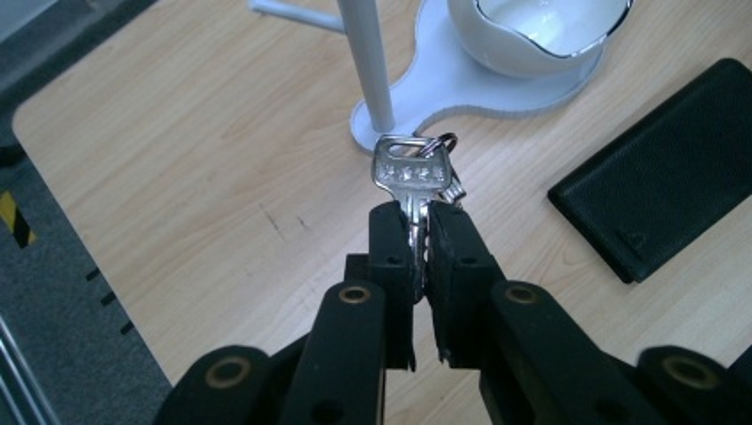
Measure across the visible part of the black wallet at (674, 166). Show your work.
Real span ~ 9.4 cm
Edge pixels: (639, 122), (718, 220)
Apparent span = sqrt((718 - 639)**2 + (220 - 122)**2) = 126 px
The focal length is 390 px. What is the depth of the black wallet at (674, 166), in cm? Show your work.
Distance from the camera = focal length * real span / apparent span = 390 * 9.4 / 126 = 29.1 cm
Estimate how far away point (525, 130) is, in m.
0.33
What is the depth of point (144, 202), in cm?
35.6
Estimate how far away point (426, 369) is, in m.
0.30
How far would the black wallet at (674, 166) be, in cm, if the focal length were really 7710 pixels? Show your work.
Distance from the camera = focal length * real span / apparent span = 7710 * 9.4 / 126 = 575.2 cm
